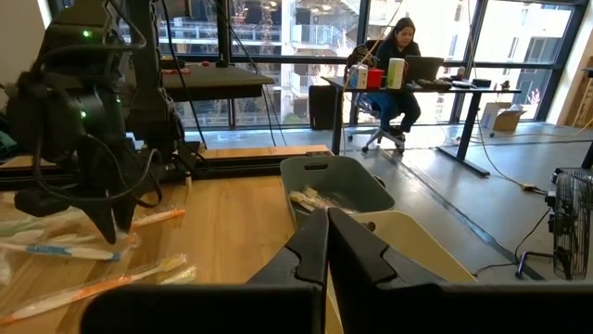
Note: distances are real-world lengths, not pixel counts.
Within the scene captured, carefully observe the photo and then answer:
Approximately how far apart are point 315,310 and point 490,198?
2820 mm

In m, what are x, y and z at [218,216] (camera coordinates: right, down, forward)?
(-0.144, 0.085, 0.511)

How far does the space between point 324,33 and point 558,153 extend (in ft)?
9.810

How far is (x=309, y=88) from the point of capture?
3.444m

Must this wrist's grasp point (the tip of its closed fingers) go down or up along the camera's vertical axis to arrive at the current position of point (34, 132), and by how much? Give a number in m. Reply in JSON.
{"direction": "up", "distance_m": 0.051}

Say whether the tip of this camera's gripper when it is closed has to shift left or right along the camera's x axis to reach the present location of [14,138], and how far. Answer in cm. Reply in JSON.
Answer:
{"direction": "left", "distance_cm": 28.2}

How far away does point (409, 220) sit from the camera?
1.244ft

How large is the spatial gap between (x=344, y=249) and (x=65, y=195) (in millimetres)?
378

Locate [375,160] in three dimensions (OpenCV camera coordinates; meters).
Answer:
(0.762, -0.070, 3.116)

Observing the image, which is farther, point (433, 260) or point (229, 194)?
point (229, 194)

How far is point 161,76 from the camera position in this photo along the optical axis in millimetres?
556

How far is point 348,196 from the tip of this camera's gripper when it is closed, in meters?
0.458

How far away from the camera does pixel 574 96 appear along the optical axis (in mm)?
4054

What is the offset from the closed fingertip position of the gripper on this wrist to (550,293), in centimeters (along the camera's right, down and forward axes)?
(1.8, -0.4, -7.5)

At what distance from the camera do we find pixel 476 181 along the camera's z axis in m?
2.683

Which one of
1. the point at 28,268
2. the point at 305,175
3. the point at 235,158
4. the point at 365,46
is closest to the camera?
the point at 28,268

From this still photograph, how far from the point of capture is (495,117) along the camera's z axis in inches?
151.39

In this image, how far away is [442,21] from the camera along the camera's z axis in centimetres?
353.2

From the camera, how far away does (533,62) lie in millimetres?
4010

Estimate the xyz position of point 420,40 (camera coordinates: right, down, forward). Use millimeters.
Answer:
(1411, -1514, 3565)

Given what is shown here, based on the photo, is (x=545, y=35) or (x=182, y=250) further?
(x=545, y=35)

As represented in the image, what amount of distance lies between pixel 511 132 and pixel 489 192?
2178mm

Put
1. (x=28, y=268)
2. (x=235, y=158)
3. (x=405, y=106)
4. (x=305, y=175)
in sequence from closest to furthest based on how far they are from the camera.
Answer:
1. (x=28, y=268)
2. (x=305, y=175)
3. (x=235, y=158)
4. (x=405, y=106)

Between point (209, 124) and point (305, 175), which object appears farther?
point (209, 124)

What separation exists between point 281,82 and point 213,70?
246.6cm

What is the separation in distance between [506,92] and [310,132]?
80.35 inches

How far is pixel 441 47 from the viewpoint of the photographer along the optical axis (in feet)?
11.955
